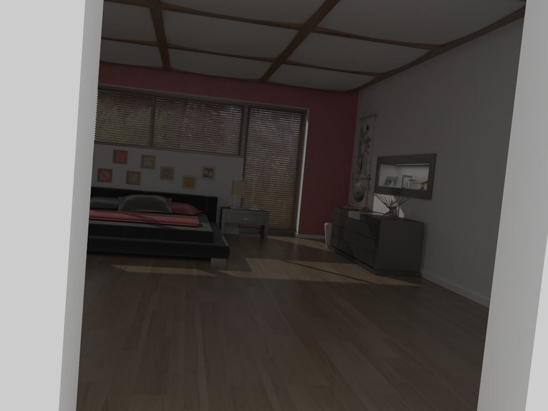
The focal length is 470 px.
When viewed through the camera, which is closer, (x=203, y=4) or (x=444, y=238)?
(x=203, y=4)

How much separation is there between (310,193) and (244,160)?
47.1 inches

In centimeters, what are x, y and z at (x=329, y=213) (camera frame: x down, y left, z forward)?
(13, -91, 783)

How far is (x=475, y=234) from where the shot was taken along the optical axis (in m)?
4.38

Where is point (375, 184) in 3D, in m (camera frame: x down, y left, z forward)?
(-0.29, -1.44, 6.74)

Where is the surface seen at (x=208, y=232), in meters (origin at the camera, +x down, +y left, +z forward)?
(0.29, 0.70, 5.11)

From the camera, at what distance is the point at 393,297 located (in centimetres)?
417

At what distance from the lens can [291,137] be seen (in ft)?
25.8

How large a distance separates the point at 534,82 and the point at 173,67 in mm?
6128

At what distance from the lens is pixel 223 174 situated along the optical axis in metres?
7.37

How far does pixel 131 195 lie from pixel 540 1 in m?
5.88

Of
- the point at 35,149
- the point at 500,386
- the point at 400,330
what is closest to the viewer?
the point at 35,149

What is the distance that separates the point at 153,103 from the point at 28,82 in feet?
21.9

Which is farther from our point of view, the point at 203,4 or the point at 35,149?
the point at 203,4

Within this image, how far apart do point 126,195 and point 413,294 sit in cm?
441

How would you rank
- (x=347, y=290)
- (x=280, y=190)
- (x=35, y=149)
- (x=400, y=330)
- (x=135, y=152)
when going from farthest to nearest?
(x=280, y=190)
(x=135, y=152)
(x=347, y=290)
(x=400, y=330)
(x=35, y=149)

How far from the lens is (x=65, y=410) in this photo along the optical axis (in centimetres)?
115

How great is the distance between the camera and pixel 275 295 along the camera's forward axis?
152 inches

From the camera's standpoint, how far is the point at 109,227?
16.1 ft

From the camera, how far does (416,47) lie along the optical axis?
15.5 ft

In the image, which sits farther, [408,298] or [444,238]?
[444,238]

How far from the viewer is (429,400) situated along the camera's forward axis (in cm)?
220

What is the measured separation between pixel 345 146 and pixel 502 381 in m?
6.58
